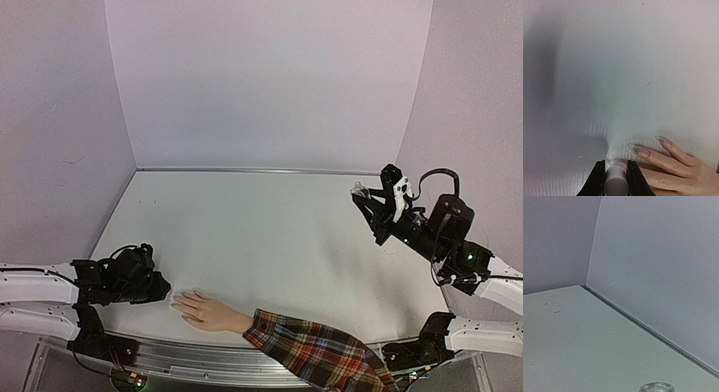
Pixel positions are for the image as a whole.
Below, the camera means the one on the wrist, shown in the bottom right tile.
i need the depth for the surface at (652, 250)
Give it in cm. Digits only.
79.5

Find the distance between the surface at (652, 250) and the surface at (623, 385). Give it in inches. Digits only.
16.9

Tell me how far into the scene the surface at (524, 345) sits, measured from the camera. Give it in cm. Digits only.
61.5

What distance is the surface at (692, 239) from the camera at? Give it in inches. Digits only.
27.1

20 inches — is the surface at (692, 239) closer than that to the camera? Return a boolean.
false

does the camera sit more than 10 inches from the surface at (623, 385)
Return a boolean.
true

